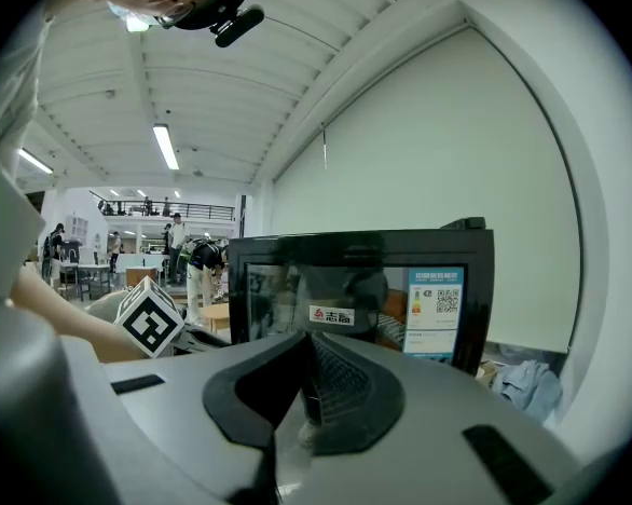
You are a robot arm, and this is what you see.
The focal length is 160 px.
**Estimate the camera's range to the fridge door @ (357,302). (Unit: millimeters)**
It's roughly 188 mm from the lens.

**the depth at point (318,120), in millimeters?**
I'd say 1592 mm.

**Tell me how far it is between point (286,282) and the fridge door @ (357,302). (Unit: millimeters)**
I get 98 mm.

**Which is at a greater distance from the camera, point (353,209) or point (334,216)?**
point (334,216)

